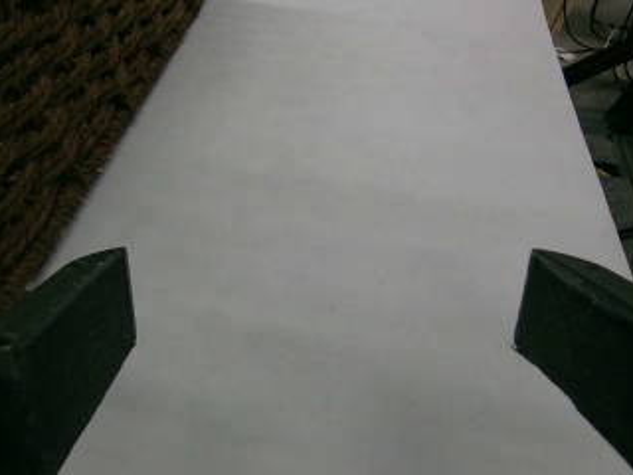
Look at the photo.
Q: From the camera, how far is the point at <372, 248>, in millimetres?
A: 195 millimetres
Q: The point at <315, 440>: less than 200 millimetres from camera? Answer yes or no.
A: Yes
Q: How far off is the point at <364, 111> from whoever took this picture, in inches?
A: 9.8 inches
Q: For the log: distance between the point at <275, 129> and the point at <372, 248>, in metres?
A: 0.089 metres
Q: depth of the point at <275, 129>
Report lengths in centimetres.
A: 23.4 centimetres
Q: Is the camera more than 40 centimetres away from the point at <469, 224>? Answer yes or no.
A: No
